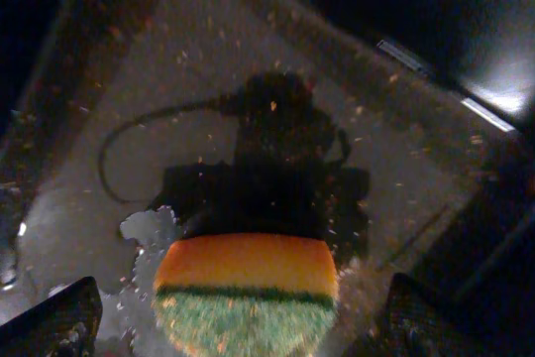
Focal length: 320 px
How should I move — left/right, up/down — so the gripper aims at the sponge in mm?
Right 1 mm, up 3 mm.
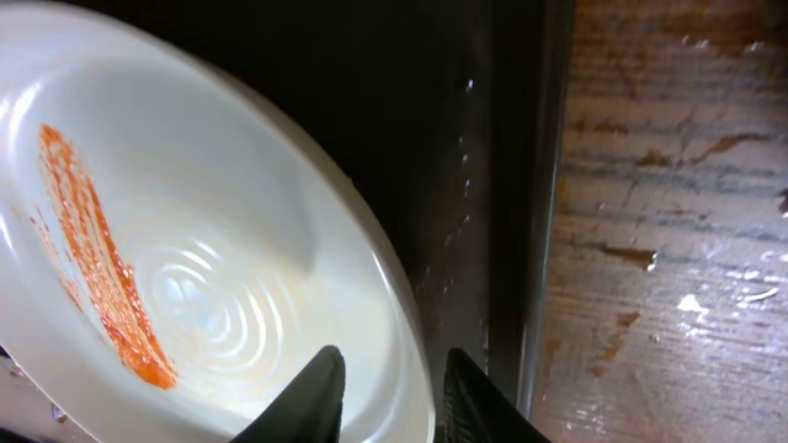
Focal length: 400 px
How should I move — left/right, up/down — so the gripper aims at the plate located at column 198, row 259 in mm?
Left 65 mm, up 3 mm.
